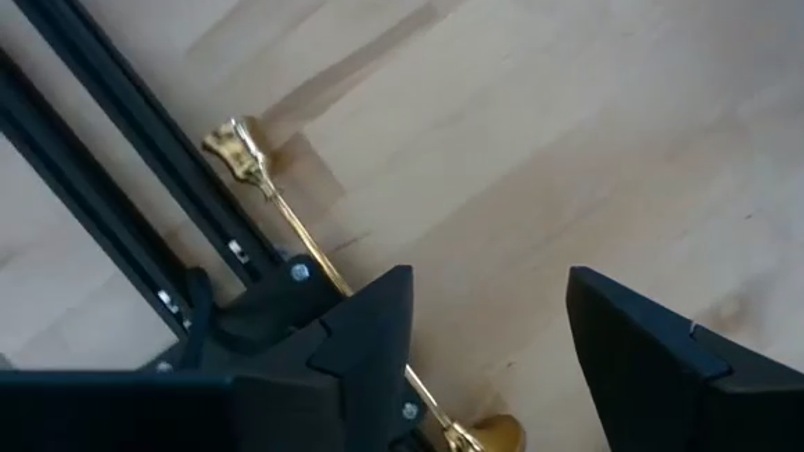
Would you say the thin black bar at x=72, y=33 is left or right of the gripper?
left
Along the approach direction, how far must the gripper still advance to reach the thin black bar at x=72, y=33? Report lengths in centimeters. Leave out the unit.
17.2
